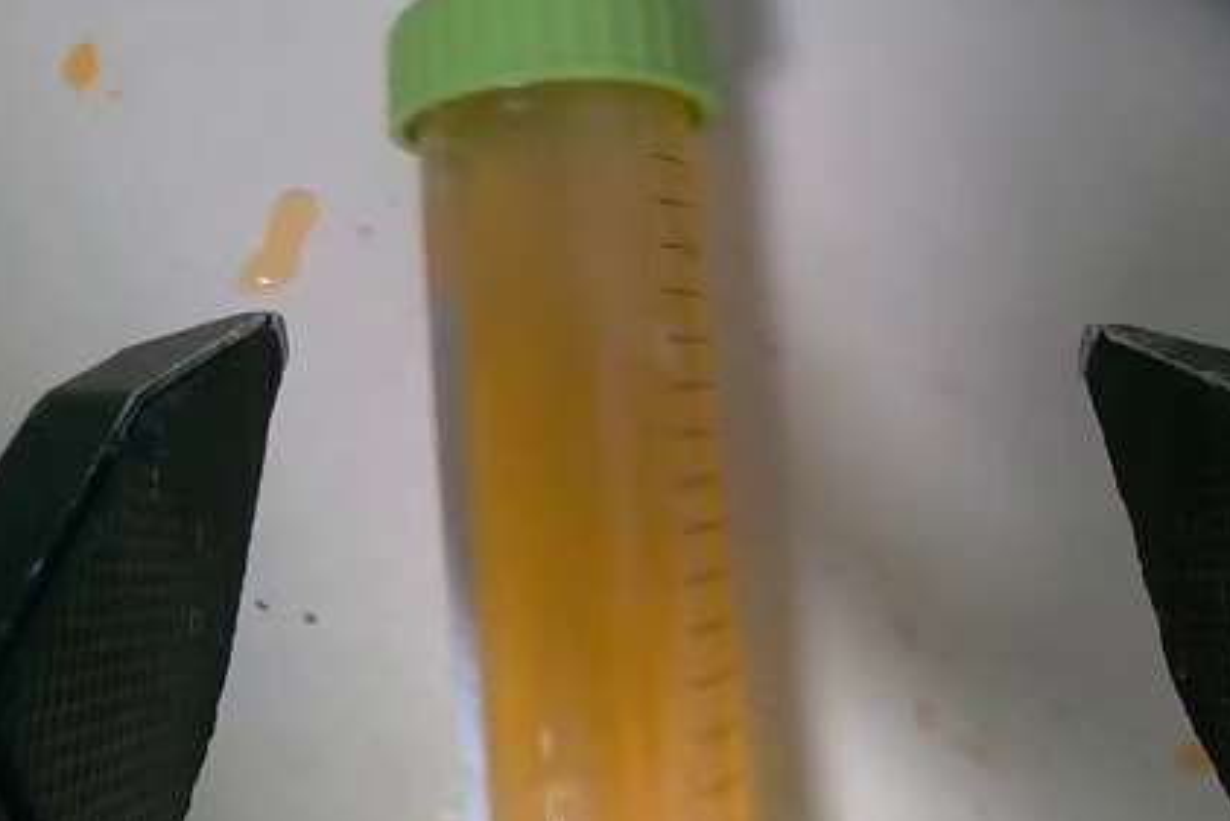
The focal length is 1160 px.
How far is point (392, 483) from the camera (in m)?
0.143
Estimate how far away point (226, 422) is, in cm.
8.5
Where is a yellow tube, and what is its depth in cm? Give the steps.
Pixel: (579, 483)
Opposite edges: (442, 484), (722, 468)
Span in pixels = sqrt((722 - 442)^2 + (484 - 468)^2) = 280 px
True span: about 2.9 cm
Depth = focal length * true span / span in pixels = 1160 * 2.9 / 280 = 12.0 cm
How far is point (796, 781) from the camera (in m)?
0.131
